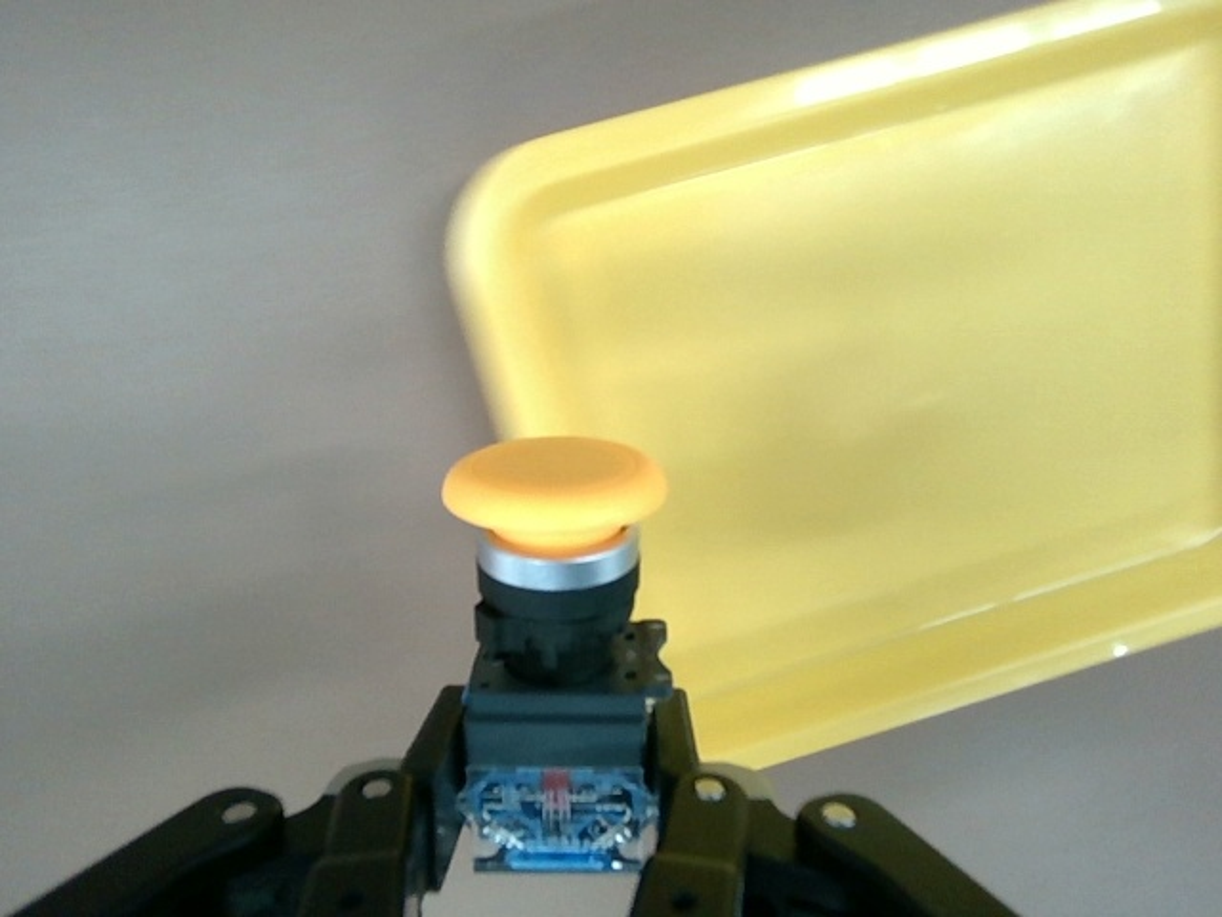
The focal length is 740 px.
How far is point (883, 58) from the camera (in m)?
0.255
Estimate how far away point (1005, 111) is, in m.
0.283
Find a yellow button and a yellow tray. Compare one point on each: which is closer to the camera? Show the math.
Yellow button: pixel (554, 495), depth ≈ 12.7 cm
Yellow tray: pixel (892, 295), depth ≈ 29.7 cm
Comparison: 12.7 < 29.7
Closer: yellow button
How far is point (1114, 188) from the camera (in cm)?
29.7
